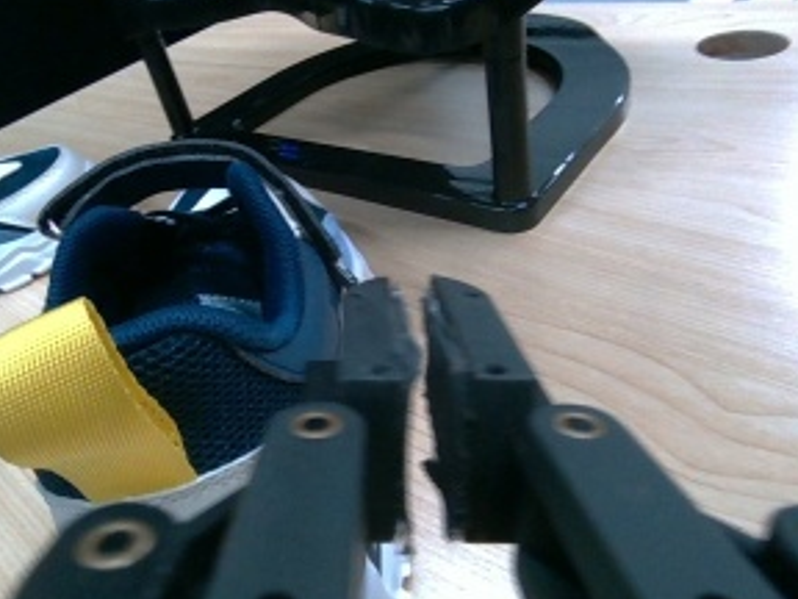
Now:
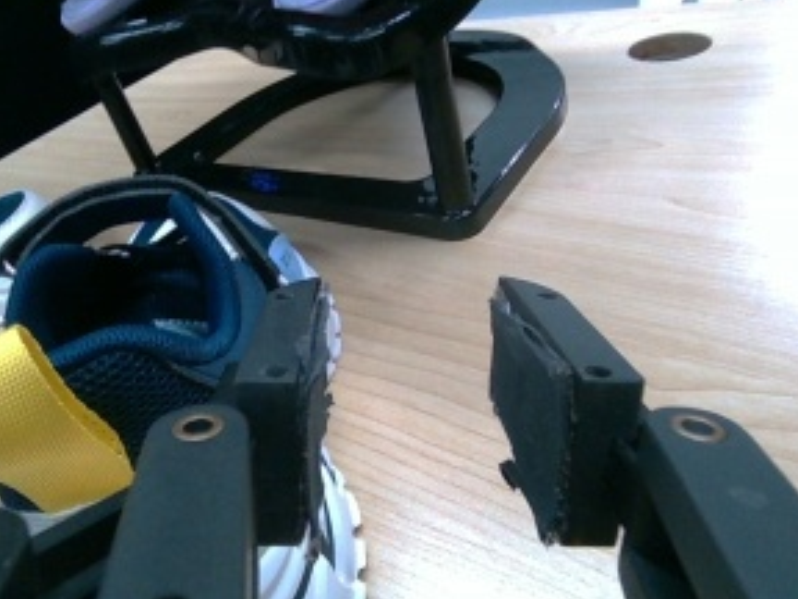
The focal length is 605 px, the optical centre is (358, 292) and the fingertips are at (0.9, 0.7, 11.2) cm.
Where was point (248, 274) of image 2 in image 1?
[310, 255]
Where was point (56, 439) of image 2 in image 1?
[116, 427]
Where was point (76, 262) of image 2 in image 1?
[124, 226]
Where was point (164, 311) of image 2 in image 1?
[208, 286]
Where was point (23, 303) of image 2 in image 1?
[69, 267]
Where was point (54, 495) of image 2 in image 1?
[103, 485]
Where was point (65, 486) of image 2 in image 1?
[116, 477]
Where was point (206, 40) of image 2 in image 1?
[263, 1]
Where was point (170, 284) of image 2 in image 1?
[215, 257]
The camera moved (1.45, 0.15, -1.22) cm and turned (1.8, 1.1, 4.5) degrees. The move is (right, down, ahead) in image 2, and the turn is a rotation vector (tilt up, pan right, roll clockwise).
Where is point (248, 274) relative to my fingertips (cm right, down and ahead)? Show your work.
In image 1: (310, 255)
Lens distortion: small
Without the rotation = (310, 255) rotated by (-1.8, -1.1, -4.5) degrees = (296, 278)
Disparity in x = 296 − 248 = 48 px
Pixels from centre = 296 − 358 = -62 px
Depth = (focal length × move right − pixels from centre × move ahead) ÷ disparity = (605 × 1.45 − (-62) × (-1.22)) ÷ 48 = (877.25 − 75.64) ÷ 48 = 801.61 ÷ 48 = 16.7 cm
Right of the camera = (x − centre x) × depth ÷ focal length = (248 − 358) × 16.7 ÷ 605 = -3.0 cm
Down from the camera = (y − centre y) × depth ÷ focal length = (274 − 292) × 16.7 ÷ 605 = -0.5 cm
Offset = (right, down, depth) − fingertips = (-3.0, -0.5, 16.7) − (0.9, 0.7, 11.2) = (-3.9, -1.2, 5.5) cm
Is that point where the fingertips would close? no
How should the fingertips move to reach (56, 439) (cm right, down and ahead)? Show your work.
In image 1: (116, 427)
Lens distortion: small
Without the rotation = (116, 427) rotated by (-1.8, -1.1, -4.5) degrees = (113, 468)
Disparity in x = 113 − 56 = 57 px
Pixels from centre = 113 − 358 = -245 px
Depth = (focal length × move right − pixels from centre × move ahead) ÷ disparity = (605 × 1.45 − (-245) × (-1.22)) ÷ 57 = (877.25 − 298.9) ÷ 57 = 578.35 ÷ 57 = 10.1 cm
Right of the camera = (x − centre x) × depth ÷ focal length = (56 − 358) × 10.1 ÷ 605 = -5.0 cm
Down from the camera = (y − centre y) × depth ÷ focal length = (439 − 292) × 10.1 ÷ 605 = 2.5 cm
Offset = (right, down, depth) − fingertips = (-5.0, 2.5, 10.1) − (0.9, 0.7, 11.2) = (-5.9, 1.8, -1.1) cm
Is that point where the fingertips would close? no
